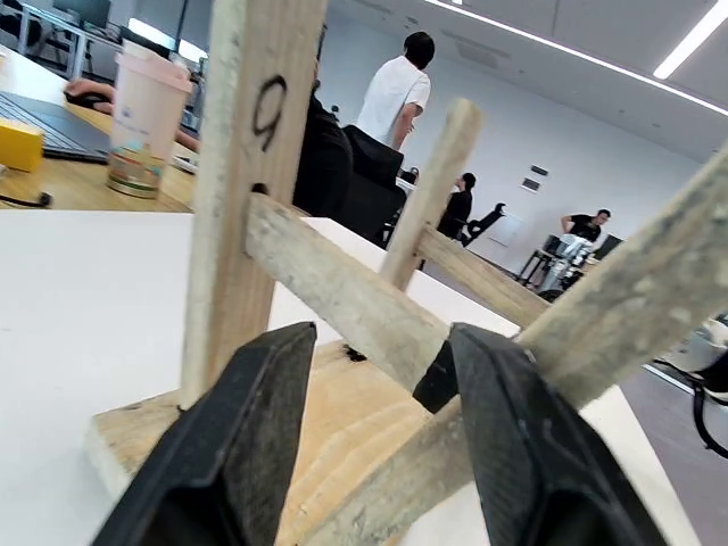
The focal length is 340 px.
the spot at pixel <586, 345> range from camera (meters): 0.073
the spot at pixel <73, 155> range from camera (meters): 0.511
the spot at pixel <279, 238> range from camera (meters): 0.121
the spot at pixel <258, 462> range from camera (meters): 0.064
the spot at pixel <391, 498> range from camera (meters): 0.108
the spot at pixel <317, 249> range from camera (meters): 0.113
